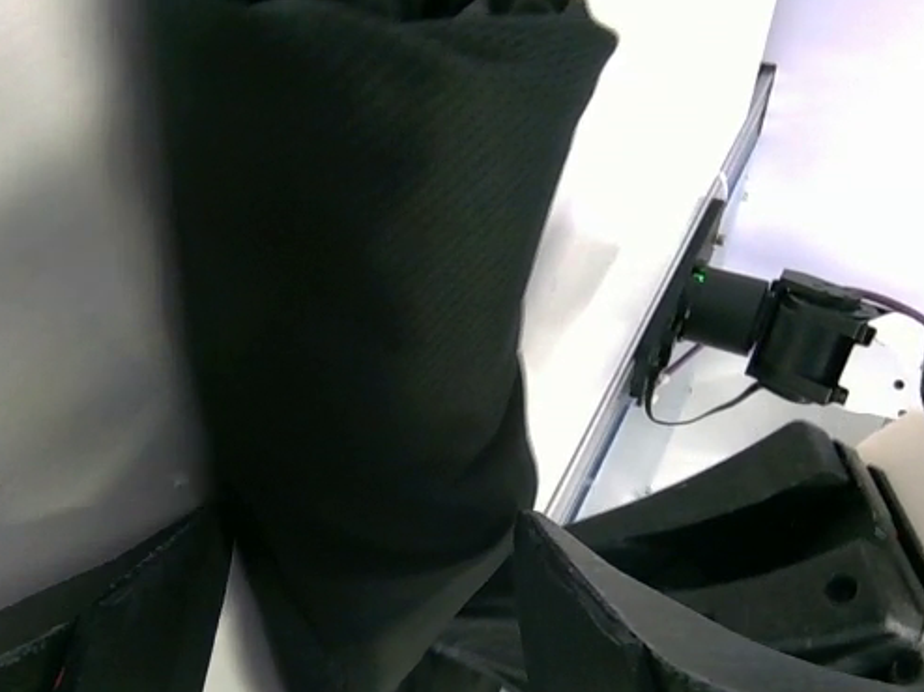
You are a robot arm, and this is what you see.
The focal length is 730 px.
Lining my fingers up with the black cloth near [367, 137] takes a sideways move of 0.1 in right.
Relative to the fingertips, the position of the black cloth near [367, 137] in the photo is higher.
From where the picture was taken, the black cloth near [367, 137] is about 3.5 in away.
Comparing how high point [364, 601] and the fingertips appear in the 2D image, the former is lower.
